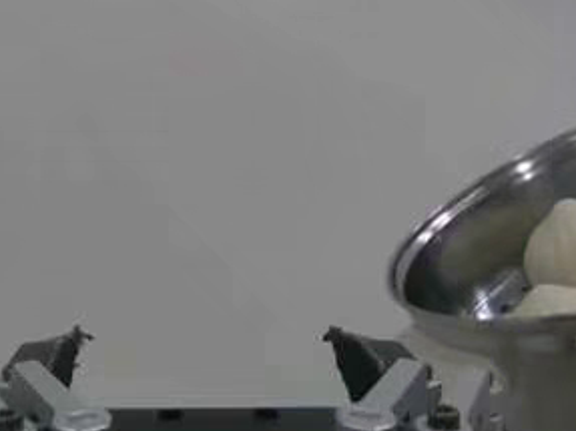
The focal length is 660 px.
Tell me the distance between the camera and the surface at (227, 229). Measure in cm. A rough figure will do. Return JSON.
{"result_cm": 62}
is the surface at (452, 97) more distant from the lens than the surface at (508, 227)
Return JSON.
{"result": true}
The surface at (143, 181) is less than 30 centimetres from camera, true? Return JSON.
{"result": false}
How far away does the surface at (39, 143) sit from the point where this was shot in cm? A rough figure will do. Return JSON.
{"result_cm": 57}
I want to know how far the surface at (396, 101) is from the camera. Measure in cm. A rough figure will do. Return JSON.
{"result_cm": 65}
